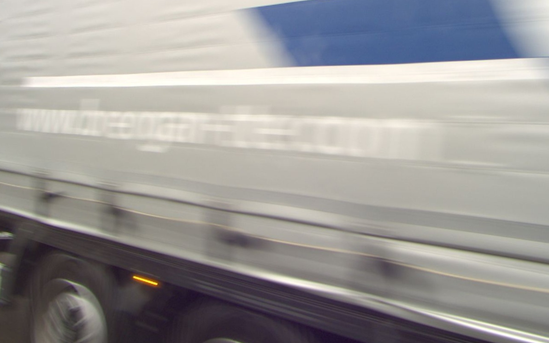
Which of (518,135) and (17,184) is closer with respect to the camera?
(518,135)

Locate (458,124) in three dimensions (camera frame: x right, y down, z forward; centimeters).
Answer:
(61, -15, 149)

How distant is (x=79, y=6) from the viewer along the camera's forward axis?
8.97 feet

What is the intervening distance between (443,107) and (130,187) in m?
1.51

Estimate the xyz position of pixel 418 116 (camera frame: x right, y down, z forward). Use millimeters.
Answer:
(501, -182, 1564)

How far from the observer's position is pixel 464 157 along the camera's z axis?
4.58ft

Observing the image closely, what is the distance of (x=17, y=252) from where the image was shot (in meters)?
7.23

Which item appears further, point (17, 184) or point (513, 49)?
point (17, 184)

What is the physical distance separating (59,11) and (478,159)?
8.37 ft

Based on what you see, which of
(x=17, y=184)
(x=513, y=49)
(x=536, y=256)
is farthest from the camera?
(x=17, y=184)

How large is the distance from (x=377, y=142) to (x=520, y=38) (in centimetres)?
54

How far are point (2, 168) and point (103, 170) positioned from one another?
0.89 m

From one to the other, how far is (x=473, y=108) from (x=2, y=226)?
2.55 meters

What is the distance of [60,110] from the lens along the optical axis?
2850 mm

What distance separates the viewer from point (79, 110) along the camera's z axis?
2.71m

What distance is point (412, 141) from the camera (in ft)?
5.09

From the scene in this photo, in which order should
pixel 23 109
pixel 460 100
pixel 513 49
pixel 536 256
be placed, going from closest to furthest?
pixel 536 256
pixel 513 49
pixel 460 100
pixel 23 109

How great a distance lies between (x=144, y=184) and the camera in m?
2.19

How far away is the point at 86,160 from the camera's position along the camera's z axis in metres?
2.51

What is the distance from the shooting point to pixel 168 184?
207 centimetres

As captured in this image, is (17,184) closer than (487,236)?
No

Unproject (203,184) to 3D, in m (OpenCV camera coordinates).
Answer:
(-0.31, 0.05, 2.01)

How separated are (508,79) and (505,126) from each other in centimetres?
20
